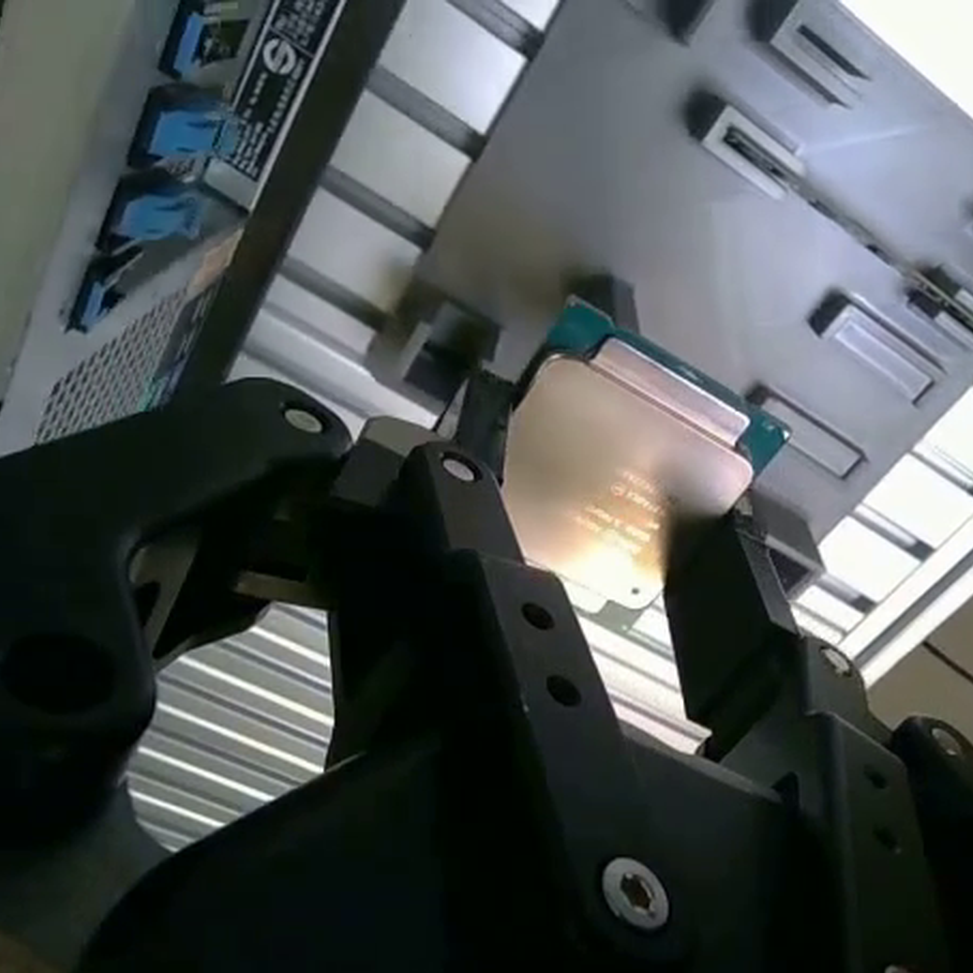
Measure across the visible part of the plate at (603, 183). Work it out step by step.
True size ≈ 21.8 cm
Edges: (532, 60), (933, 426)
Size in pixels = √((933 − 532)² + (426 − 60)²) = 543 px
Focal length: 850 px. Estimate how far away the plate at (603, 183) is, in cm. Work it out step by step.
Distance from the camera = focal length × true size ÷ size in pixels = 850 × 21.8 ÷ 543 = 34.1 cm
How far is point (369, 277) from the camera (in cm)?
33.6
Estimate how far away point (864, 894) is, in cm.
7.4
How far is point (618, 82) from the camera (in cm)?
29.5
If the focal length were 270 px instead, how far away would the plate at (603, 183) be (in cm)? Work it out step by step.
Distance from the camera = focal length × true size ÷ size in pixels = 270 × 21.8 ÷ 543 = 10.8 cm
